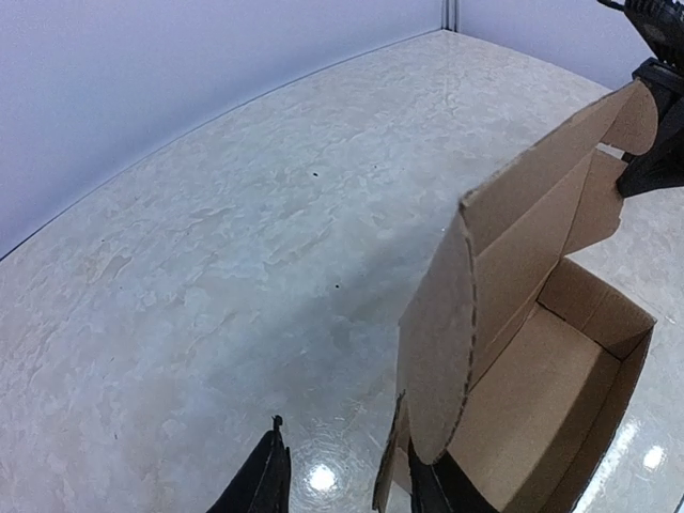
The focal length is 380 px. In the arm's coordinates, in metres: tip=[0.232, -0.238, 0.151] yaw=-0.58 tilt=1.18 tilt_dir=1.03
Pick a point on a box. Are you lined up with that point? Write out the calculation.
Box: at (524, 350)
Spot straight below the gripper: (372, 492)
Gap right in the picture ≈ 0.115 m
Gap up in the picture ≈ 0.086 m
Picture right, in the arm's axes = (cos(yaw), sin(yaw)) = (cos(-0.58), sin(-0.58)) = (0.836, -0.548)
Picture up, in the arm's axes = (-sin(yaw), cos(yaw)) = (0.548, 0.836)
Move = gap right · picture right + gap up · picture up = 0.115 · (0.836, -0.548) + 0.086 · (0.548, 0.836) = (0.143, 0.009) m
New position = tip + move = (0.232, -0.238) + (0.143, 0.009) = (0.375, -0.229) m
Length of the move = √(0.143² + 0.009²) = 0.143 m
Lined up (within 0.02 m)? 0.143 ≥ 0.02, so no
